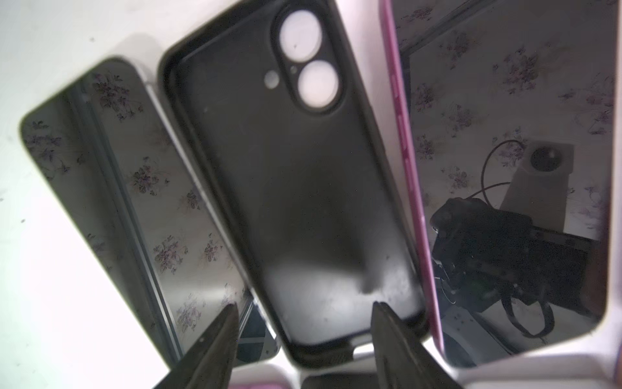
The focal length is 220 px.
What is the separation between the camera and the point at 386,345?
79 mm

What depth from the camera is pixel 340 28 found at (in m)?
0.083

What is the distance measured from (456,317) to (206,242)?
0.127m

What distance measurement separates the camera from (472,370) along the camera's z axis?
10.9 cm

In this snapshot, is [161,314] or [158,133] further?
[161,314]

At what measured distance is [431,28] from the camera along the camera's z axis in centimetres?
8.1

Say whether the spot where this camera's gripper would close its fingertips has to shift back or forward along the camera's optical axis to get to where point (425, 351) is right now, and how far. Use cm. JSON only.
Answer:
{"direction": "back", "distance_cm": 2.8}

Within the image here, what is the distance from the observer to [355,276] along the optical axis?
0.342ft

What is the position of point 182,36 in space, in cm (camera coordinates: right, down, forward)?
(-5.2, -6.1, 9.2)

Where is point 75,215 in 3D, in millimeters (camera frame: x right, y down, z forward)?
(-123, 12, 116)

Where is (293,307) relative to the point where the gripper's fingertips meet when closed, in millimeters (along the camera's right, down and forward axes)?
(-6, 5, 18)

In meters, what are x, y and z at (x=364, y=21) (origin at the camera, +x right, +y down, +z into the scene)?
(0.022, -0.061, 0.083)

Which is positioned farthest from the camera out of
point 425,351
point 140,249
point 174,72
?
point 140,249

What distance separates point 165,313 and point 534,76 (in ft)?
0.653

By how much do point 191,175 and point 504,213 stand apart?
0.139 m

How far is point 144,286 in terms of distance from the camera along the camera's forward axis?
0.121 m

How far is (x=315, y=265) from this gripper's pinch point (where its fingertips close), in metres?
0.021

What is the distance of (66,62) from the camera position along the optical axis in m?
0.100

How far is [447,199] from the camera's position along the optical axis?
9.4 centimetres

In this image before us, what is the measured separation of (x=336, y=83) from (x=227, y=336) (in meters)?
0.099

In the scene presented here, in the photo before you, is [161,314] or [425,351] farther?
[161,314]

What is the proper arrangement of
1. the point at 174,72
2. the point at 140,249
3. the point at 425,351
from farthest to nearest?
the point at 140,249
the point at 174,72
the point at 425,351

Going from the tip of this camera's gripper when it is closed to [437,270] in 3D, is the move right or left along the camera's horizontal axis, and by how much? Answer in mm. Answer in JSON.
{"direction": "right", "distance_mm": 60}

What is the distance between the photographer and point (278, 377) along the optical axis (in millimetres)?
124

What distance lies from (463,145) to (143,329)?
0.621ft

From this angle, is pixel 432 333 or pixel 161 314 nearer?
pixel 432 333

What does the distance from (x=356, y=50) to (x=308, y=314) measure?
0.379ft
